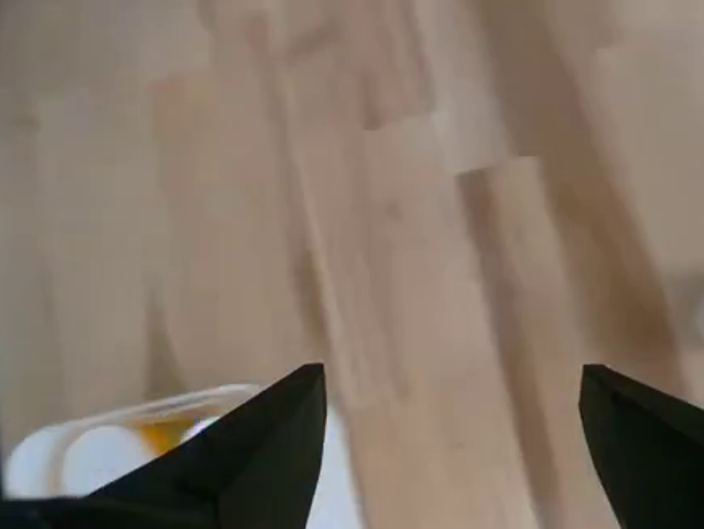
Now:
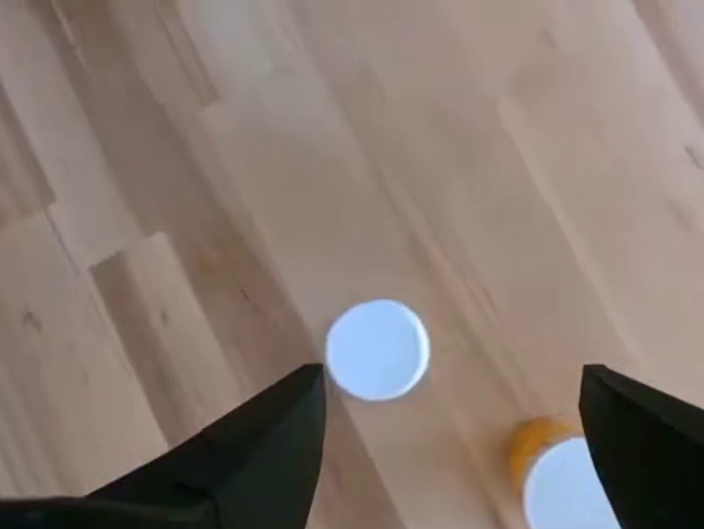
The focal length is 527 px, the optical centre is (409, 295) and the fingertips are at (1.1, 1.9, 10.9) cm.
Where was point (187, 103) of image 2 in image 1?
[582, 40]
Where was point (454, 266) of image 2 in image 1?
out of view
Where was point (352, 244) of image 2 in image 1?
out of view
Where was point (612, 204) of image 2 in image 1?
out of view
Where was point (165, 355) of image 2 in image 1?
[511, 269]
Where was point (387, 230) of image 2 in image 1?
out of view
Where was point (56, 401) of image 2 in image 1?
[401, 287]
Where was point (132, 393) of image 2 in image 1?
[474, 298]
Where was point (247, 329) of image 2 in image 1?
[596, 263]
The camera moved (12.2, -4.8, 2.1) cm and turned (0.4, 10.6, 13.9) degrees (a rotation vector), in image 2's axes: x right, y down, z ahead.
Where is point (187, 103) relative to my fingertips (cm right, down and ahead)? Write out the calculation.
Same point in image 1: (582, 40)
Lens distortion: small
Corrected for the turn = (582, 40) rotated by (-0.4, -10.6, -13.9) degrees = (417, 31)
Parallax in x = 417 - 187 = 230 px
Pixels from centre = 417 - 409 = 8 px
Depth = (focal length × move right - pixels from centre × move ahead) / parallax = (527 × 12.2 - 8 × 2.1) / 230 = (6429.4 - 16.8) / 230 = 6412.6 / 230 = 27.9 cm
Right of the camera = (x - centre x) × depth / focal length = (187 - 409) × 27.9 / 527 = -11.8 cm
Down from the camera = (y - centre y) × depth / focal length = (103 - 295) × 27.9 / 527 = -10.2 cm
From the fingertips = (right, down, depth) - fingertips = (-11.8, -10.2, 27.9) - (1.1, 1.9, 10.9) = (-12.9, -12.1, 17.0) cm
Is that point where the fingertips would close? no
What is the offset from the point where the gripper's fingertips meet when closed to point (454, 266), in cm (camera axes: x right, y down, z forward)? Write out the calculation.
Same point in image 1: out of view, so can't triangulate
Depth by eye ≈ 26.3 cm
Right of the camera = (x - centre x) × depth / focal length = (454 - 409) × 26.3 / 527 = 2.2 cm
Down from the camera = (y - centre y) × depth / focal length = (266 - 295) × 26.3 / 527 = -1.4 cm
From the fingertips = (right, down, depth) - fingertips = (2.2, -1.4, 26.3) - (1.1, 1.9, 10.9) = (1.1, -3.3, 15.4) cm
Is that point where the fingertips would close? no
